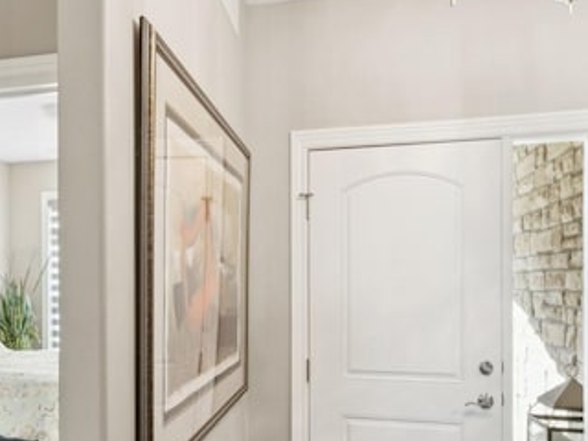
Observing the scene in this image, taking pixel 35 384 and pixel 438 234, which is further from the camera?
pixel 35 384

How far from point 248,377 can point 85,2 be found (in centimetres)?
204

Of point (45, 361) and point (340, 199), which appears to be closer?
point (340, 199)

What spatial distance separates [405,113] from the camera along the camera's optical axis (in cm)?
295

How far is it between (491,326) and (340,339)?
2.12ft

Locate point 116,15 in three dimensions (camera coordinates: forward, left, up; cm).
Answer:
(128, 37, 42)

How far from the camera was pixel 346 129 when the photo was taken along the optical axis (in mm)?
2957

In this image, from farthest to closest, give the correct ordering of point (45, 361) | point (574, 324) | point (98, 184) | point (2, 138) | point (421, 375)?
point (2, 138) > point (45, 361) > point (574, 324) > point (421, 375) > point (98, 184)

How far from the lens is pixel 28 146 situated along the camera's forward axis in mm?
5780

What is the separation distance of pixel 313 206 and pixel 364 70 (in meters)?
0.65

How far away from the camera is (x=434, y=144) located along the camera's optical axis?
292 centimetres

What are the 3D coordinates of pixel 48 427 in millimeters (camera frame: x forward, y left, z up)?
(3694, 1607, -1353)

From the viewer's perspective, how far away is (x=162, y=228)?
58.0 inches

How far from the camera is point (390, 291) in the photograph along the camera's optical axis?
2869 millimetres

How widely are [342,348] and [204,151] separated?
1.34m

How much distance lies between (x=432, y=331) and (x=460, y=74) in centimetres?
114

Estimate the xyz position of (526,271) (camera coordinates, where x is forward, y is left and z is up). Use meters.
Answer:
(4.00, -1.40, -0.33)

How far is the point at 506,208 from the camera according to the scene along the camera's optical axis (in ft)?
9.32

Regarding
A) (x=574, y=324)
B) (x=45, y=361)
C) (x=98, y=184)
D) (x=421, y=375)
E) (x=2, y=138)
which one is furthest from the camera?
(x=2, y=138)

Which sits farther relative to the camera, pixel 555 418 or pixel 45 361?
pixel 45 361

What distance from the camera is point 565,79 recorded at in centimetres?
288

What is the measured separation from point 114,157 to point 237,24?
68.4 inches

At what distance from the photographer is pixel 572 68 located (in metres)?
2.88
